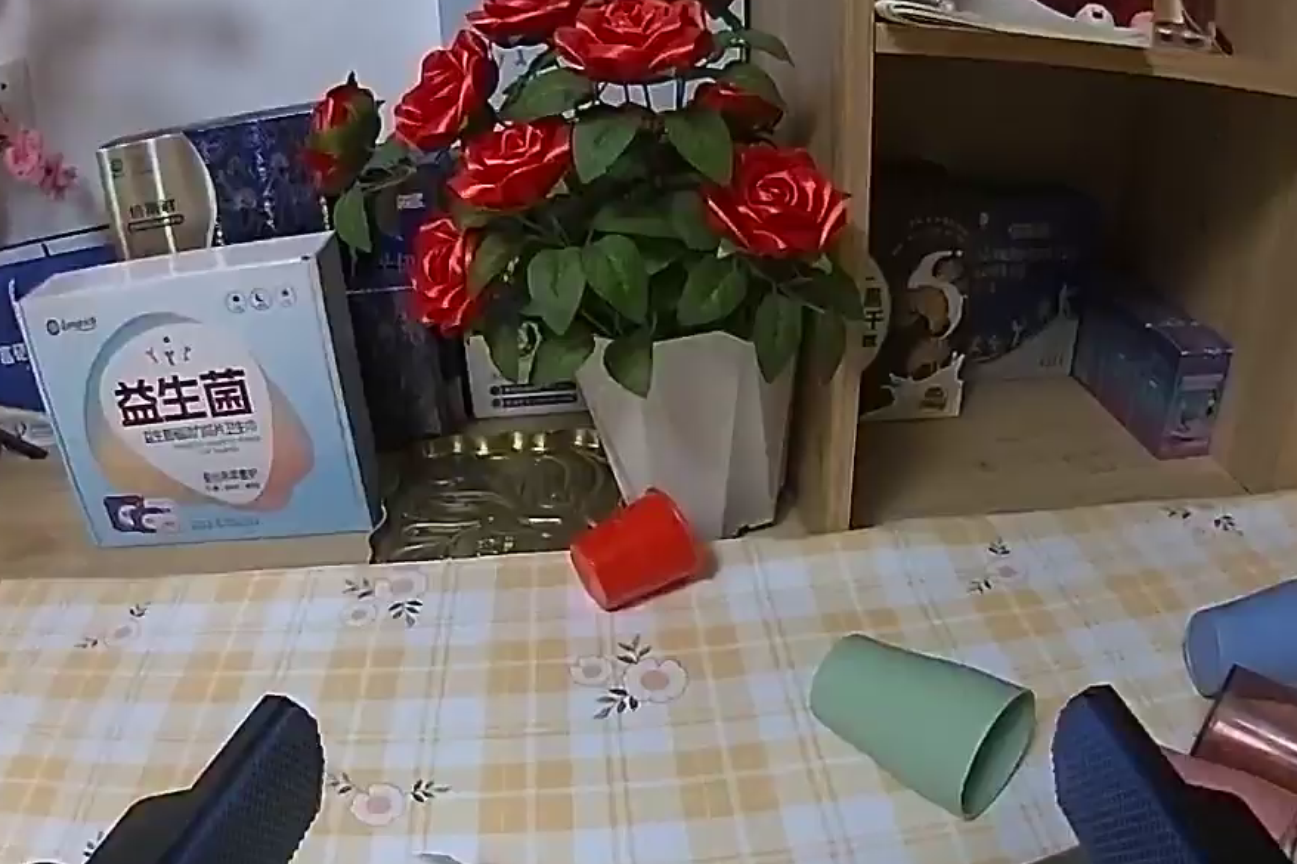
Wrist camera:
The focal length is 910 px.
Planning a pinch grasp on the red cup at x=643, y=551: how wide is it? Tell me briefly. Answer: That'd be about 76 mm.
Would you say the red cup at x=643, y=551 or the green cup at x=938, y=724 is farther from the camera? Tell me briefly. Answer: The red cup is deeper.
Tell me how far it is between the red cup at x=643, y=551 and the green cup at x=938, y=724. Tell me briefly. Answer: Just about 226 mm.
